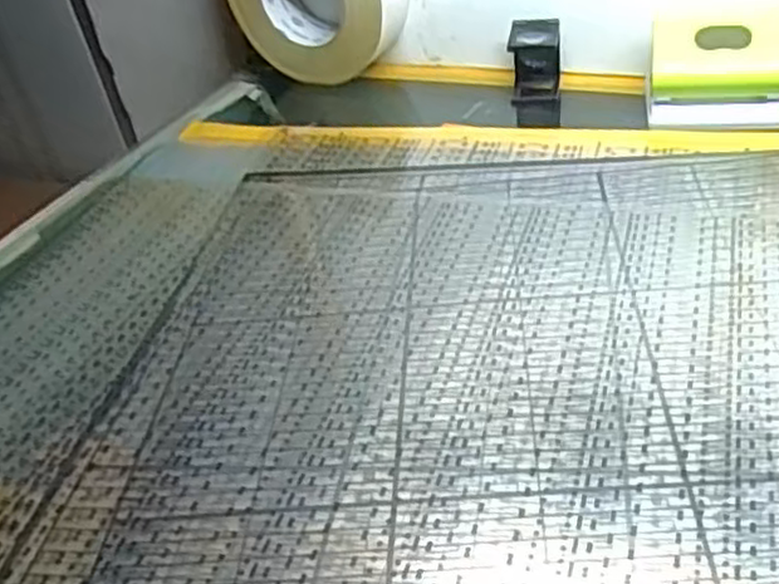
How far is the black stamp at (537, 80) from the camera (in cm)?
64.9
